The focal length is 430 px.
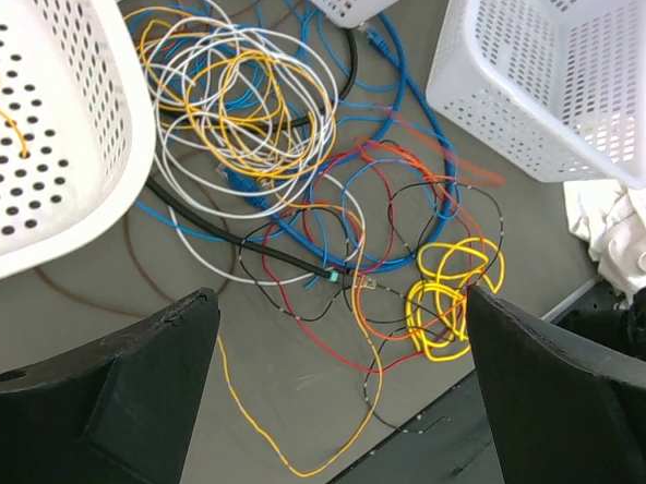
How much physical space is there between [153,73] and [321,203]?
15.9 centimetres

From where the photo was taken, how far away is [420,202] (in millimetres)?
413

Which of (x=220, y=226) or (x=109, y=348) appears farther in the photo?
(x=220, y=226)

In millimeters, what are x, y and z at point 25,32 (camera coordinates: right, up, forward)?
(-195, 138, 283)

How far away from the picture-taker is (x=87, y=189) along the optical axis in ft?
0.923

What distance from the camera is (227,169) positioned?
32.3cm

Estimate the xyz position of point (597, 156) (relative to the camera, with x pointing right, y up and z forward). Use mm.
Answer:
(255, 79, 383)

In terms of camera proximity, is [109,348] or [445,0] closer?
[109,348]

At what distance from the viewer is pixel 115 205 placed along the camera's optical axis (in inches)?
8.35

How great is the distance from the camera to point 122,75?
0.226 metres

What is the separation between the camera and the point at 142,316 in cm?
28.6

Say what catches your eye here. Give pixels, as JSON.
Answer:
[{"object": "loose yellow wire", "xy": [302, 475]}]

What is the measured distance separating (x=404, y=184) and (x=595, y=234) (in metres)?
0.282

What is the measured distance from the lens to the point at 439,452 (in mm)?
361

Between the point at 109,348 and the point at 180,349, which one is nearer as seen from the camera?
the point at 109,348

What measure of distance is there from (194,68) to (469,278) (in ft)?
1.019

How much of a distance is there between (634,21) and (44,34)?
2.071 feet

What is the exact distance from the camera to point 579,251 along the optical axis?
0.513 m
